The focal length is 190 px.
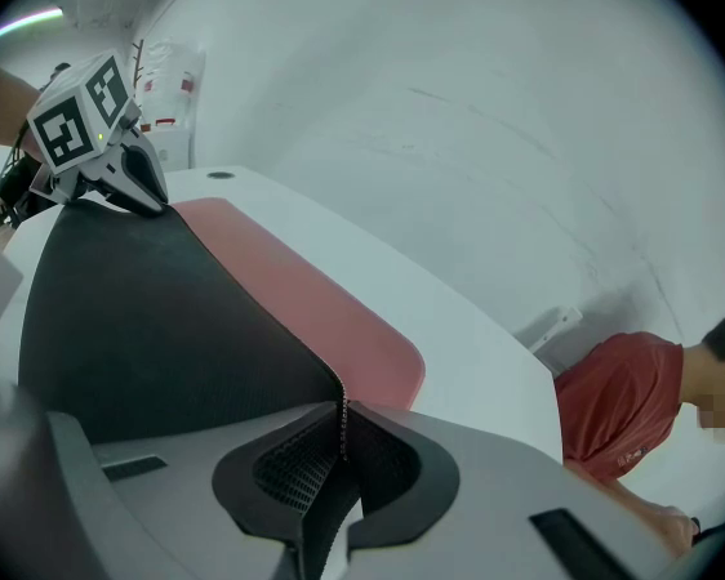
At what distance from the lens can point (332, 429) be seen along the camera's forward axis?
0.293 ft

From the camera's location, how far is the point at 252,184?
0.362 metres

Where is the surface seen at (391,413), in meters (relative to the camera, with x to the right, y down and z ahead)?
(0.016, 0.063, 0.088)

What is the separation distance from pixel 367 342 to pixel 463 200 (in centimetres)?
37.8

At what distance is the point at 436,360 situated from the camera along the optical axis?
0.582ft

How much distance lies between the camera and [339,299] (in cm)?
18.5

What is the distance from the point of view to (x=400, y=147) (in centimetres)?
38.3

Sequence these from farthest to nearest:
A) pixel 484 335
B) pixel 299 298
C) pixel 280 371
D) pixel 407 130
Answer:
pixel 407 130, pixel 484 335, pixel 299 298, pixel 280 371

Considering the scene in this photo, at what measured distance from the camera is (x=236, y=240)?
196mm

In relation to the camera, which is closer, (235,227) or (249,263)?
(249,263)

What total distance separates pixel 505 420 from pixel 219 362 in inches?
10.14

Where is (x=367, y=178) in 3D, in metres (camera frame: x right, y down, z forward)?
(0.013, -0.273, 0.444)

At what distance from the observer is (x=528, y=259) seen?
346 mm

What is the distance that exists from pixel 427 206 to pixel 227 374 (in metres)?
0.454

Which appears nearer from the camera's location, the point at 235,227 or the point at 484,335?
the point at 235,227

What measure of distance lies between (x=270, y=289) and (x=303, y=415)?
0.116 meters

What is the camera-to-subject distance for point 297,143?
1.572 feet

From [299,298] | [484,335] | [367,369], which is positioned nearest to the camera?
[367,369]

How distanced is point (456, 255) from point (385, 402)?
1.273ft

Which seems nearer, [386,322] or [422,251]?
[386,322]

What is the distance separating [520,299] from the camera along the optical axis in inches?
14.90

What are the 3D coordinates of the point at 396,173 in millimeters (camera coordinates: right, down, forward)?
(80, -267, 410)

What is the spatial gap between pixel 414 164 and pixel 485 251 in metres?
0.244
